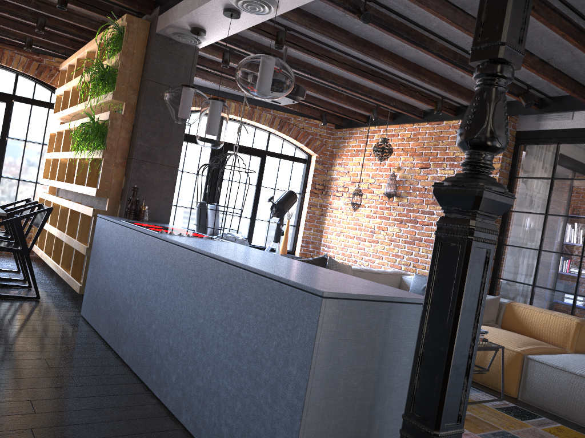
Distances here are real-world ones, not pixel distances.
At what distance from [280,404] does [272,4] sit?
2489 millimetres

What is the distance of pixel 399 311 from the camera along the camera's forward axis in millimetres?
1930

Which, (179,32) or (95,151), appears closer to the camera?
(179,32)

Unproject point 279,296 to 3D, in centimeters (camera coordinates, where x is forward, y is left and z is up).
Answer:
(191, 5, -28)

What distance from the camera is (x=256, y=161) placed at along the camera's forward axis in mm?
45243

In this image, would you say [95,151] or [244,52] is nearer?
[95,151]

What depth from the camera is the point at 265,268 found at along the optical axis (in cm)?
213

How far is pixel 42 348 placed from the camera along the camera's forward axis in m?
3.17

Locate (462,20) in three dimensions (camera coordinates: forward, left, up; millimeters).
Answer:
(3568, -1197, 1421)

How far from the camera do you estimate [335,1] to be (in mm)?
3557

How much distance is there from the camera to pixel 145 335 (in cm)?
292

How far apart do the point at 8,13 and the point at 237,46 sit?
7.78ft

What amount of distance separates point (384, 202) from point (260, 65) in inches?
168

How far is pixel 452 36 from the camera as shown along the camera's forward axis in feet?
13.3

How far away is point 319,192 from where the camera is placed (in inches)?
310

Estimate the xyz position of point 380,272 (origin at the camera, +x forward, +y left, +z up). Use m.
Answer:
(5.86, -1.02, -0.58)

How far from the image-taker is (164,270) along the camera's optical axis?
284cm

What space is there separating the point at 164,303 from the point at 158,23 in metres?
2.57

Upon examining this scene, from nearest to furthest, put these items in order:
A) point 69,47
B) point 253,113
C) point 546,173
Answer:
1. point 546,173
2. point 69,47
3. point 253,113

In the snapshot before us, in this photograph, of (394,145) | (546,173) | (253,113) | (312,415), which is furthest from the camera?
(253,113)

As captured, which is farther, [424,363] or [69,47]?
[69,47]

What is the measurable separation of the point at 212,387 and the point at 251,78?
1693mm

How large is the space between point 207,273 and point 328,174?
5643 mm
